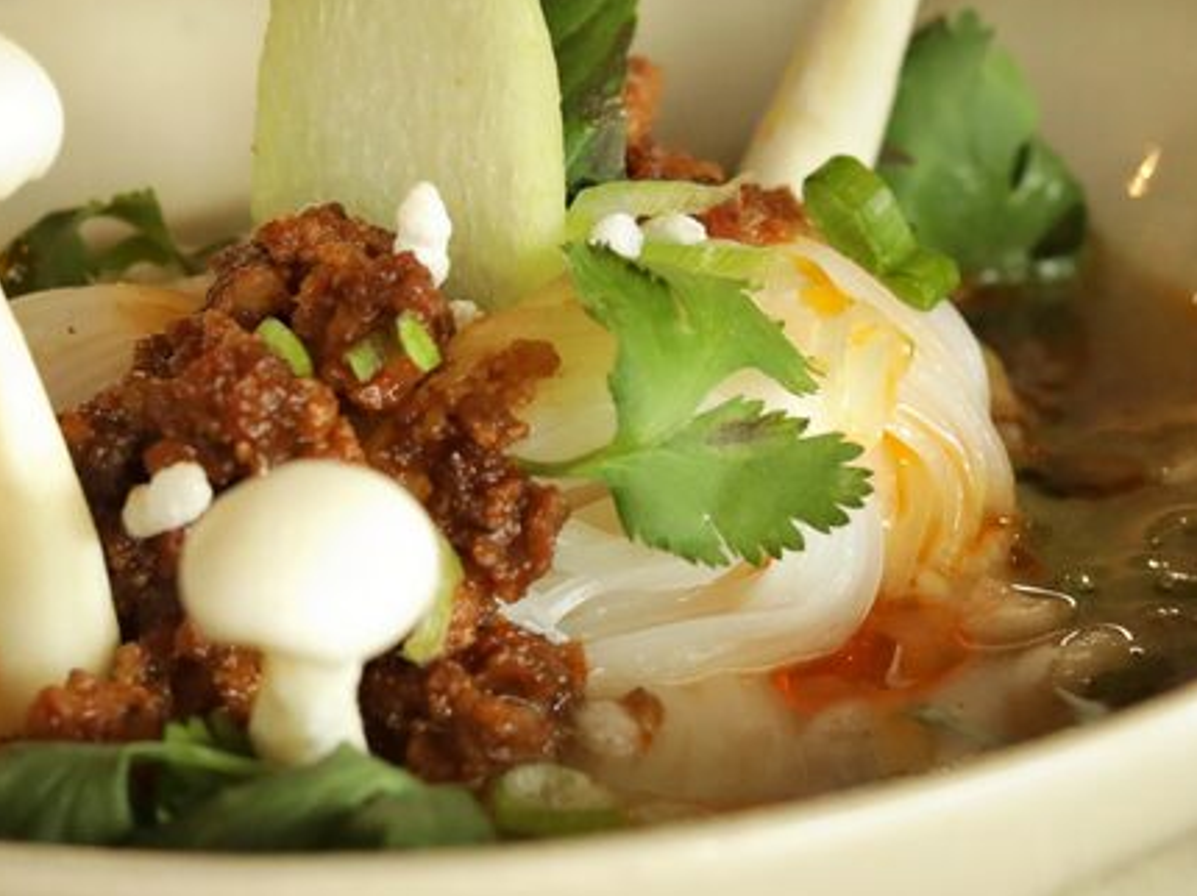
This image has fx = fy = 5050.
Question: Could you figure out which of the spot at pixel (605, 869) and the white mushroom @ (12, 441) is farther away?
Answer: The white mushroom @ (12, 441).

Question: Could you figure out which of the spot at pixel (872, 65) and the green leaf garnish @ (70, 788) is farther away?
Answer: The spot at pixel (872, 65).

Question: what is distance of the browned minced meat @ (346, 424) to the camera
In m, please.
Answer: 0.424 m.

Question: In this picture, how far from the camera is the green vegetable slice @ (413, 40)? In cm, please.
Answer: 45.3 cm.

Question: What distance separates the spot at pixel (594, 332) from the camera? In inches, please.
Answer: 17.1 in.

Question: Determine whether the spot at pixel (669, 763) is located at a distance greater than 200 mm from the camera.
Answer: Yes.

